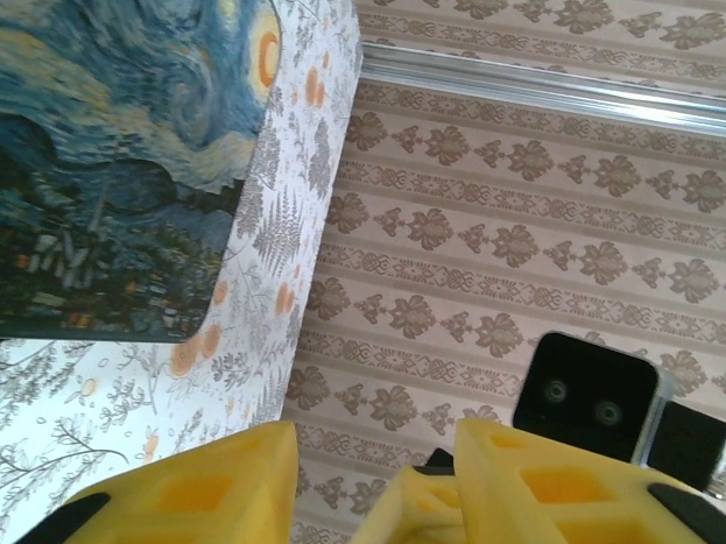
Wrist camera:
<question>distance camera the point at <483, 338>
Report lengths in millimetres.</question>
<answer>Approximately 692 millimetres.</answer>
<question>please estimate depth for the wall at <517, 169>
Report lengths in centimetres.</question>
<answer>The camera is 72.2 centimetres from the wall at <517, 169>.</answer>
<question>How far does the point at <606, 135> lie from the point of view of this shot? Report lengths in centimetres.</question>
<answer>Somewhere near 71.7 centimetres.</answer>
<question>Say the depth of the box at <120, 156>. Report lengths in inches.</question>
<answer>4.1 inches or so.</answer>
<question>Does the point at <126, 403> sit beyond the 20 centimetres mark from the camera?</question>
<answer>Yep.</answer>
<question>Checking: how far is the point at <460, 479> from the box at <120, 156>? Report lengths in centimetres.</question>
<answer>Around 10.3 centimetres.</answer>
